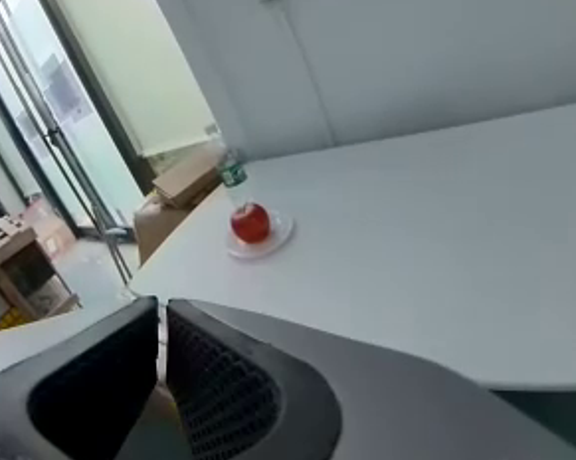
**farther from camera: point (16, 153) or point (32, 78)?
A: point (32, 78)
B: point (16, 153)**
B

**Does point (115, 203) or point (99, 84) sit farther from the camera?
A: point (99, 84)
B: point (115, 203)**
B

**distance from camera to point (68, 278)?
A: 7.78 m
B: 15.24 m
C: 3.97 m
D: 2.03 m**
D

